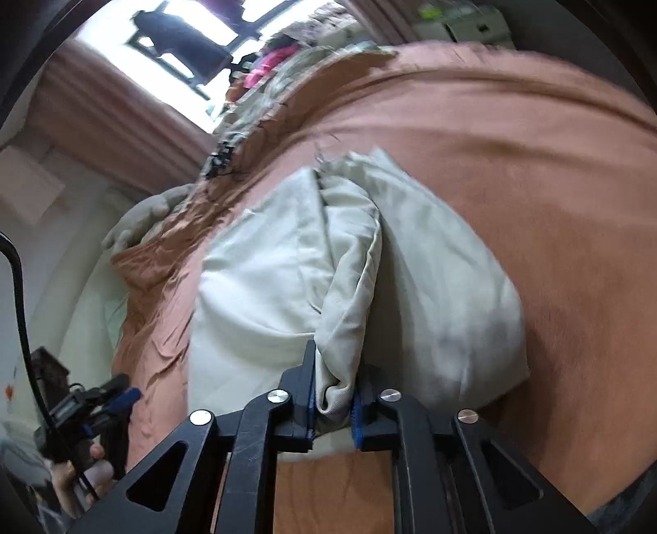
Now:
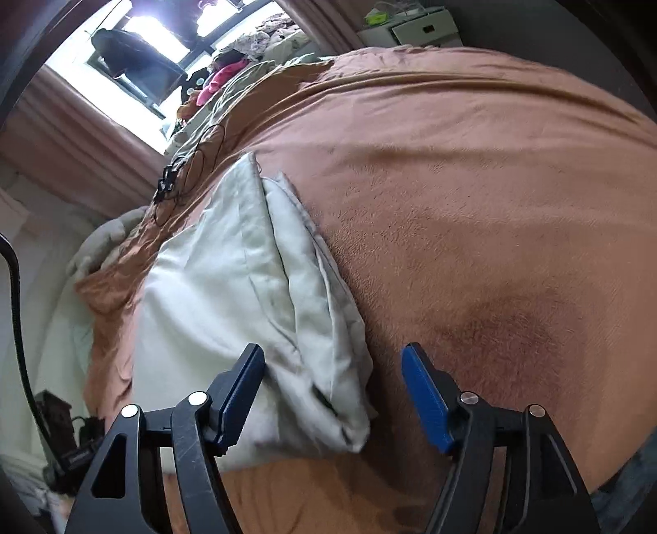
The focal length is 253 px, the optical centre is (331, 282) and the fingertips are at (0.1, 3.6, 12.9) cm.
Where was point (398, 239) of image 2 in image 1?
[535, 228]
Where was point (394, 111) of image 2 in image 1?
[496, 108]
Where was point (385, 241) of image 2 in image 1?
[523, 228]
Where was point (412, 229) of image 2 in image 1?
[546, 220]
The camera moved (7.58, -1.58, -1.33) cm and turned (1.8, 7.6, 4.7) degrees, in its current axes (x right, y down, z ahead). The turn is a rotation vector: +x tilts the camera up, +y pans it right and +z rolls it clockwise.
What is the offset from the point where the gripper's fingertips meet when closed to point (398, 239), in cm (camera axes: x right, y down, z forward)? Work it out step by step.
In image 1: (535, 228)
Lens distortion: too large to triangulate
Estimated depth ≈ 16.4 cm
Right of the camera ≈ 4.5 cm
Down from the camera ≈ -2.9 cm
Offset = (right, down, depth) − fingertips = (4.5, -2.9, 16.4) − (0.1, 3.6, 12.9) = (4.4, -6.5, 3.5) cm
Between the fingers? no
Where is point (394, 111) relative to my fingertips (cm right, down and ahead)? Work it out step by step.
In image 1: (496, 108)
Lens distortion: too large to triangulate
Estimated depth ≈ 24.0 cm
Right of the camera ≈ 7.4 cm
Down from the camera ≈ -19.9 cm
Offset = (right, down, depth) − fingertips = (7.4, -19.9, 24.0) − (0.1, 3.6, 12.9) = (7.3, -23.5, 11.1) cm
Between the fingers? no
